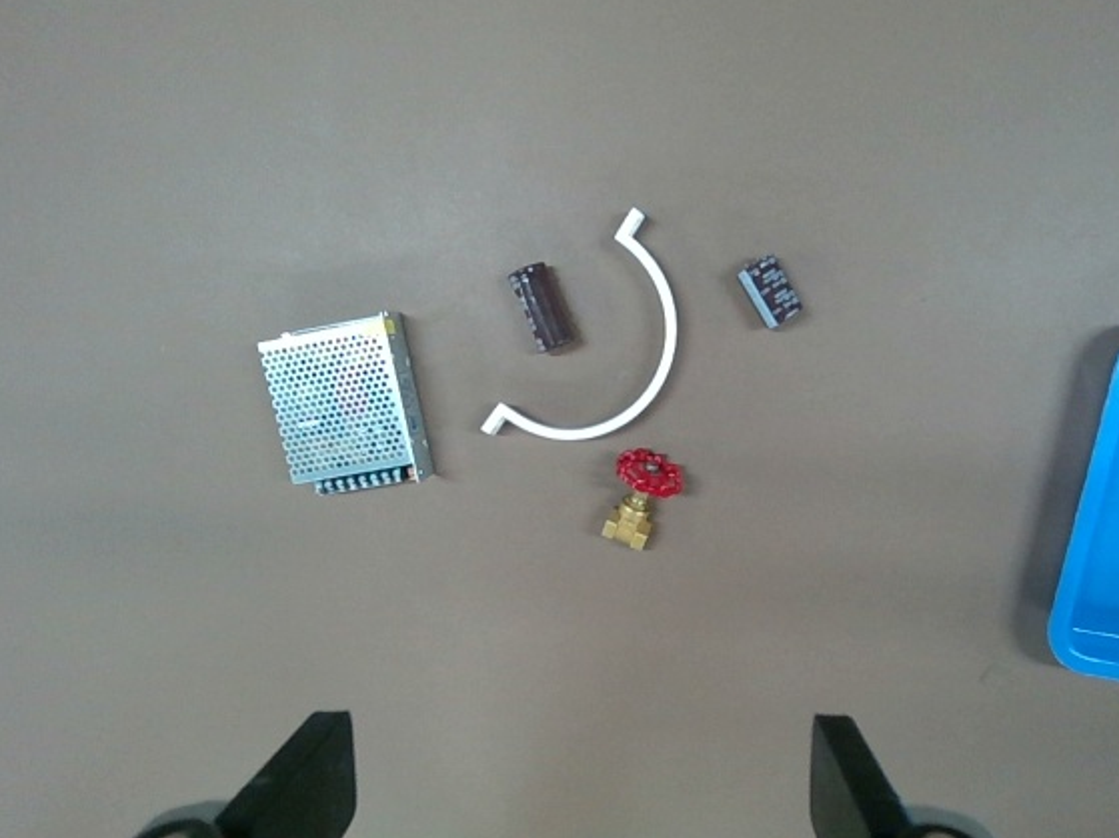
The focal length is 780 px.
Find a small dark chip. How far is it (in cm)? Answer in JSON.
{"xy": [769, 289], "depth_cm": 54.8}
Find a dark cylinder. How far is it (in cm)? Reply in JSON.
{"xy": [541, 307], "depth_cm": 56.4}
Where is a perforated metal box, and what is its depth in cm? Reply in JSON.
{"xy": [347, 401], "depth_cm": 57.3}
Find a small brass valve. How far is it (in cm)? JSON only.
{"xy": [639, 497], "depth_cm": 59.4}
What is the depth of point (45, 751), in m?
0.684
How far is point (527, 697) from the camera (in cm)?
64.4
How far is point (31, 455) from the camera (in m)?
0.637
